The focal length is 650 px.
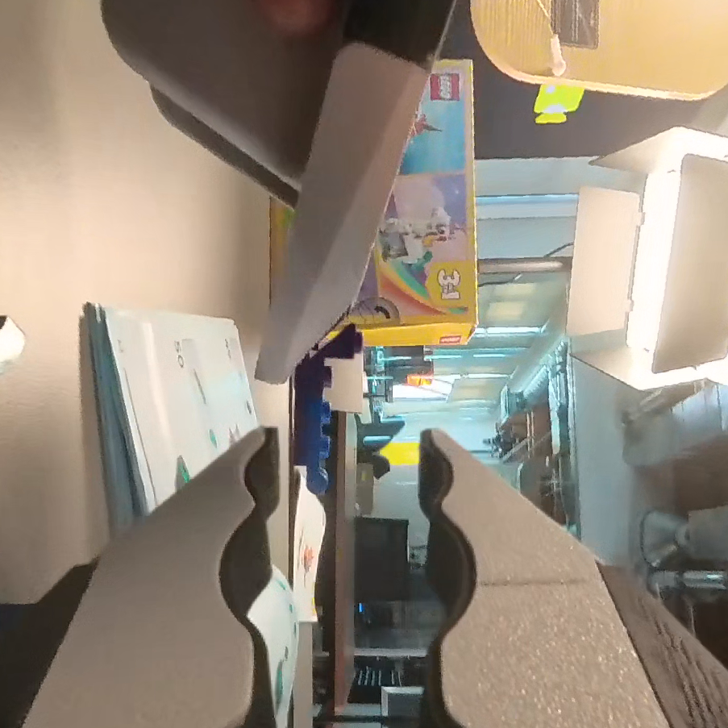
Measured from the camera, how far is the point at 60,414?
0.158m

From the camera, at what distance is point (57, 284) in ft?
0.538

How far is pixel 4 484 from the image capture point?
131 mm

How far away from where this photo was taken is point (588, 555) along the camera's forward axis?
0.306 ft

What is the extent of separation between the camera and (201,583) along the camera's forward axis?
0.282 ft

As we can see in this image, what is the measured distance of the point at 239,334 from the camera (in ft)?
1.198

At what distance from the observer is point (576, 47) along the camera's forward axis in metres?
0.558

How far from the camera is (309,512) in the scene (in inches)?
23.69

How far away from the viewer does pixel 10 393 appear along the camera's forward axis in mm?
138
